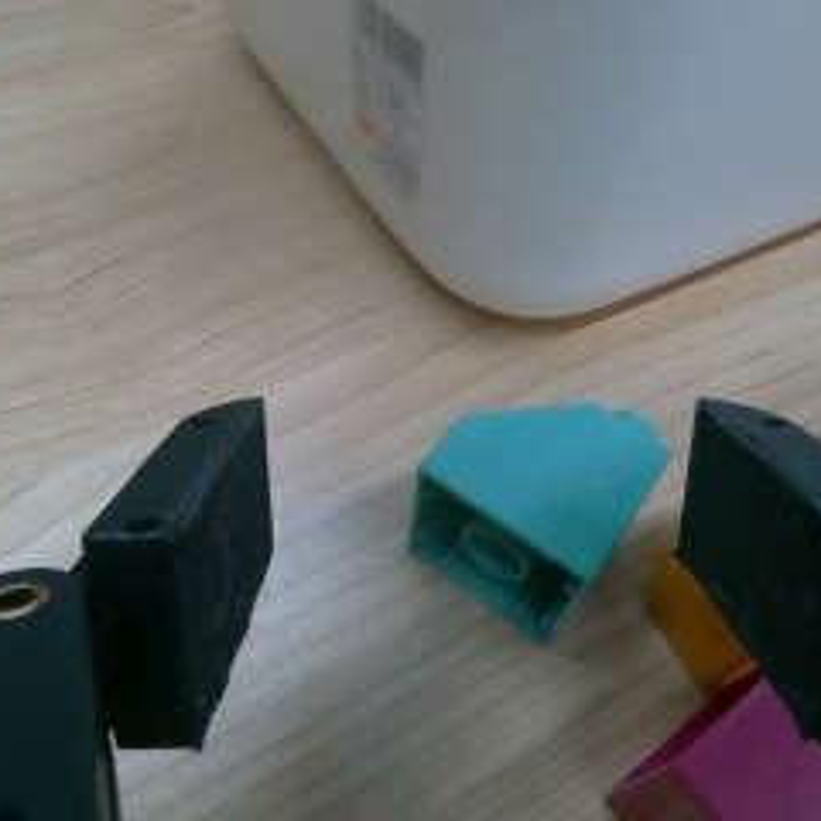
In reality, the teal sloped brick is 3 cm wide.
